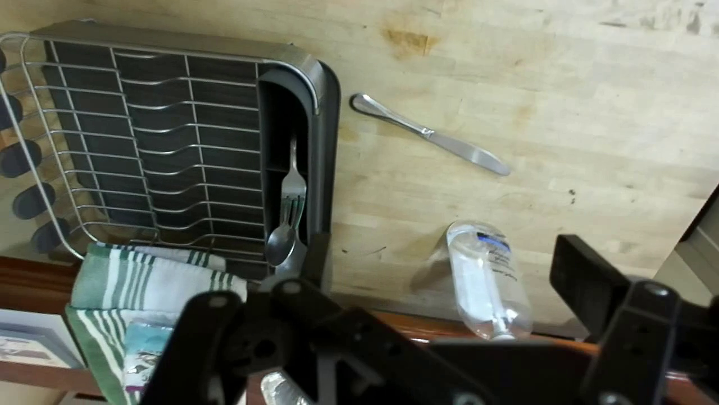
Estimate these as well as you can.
What's the distance from my viewpoint to the spot at pixel column 149, row 138 in centimetres? Roughly 54.2 centimetres.
How far is the spot at pixel column 397, row 104 from where the picture was taken in centimetres? Roughly 55.7 centimetres.
For this image, determine the depth of the spot at pixel column 128, row 208. (Unit: centimetres) Roughly 62.7 centimetres.
I'm trying to tell which is farther from the camera, the spot at pixel column 486, row 197 or the spot at pixel column 350, row 293. The spot at pixel column 350, row 293.
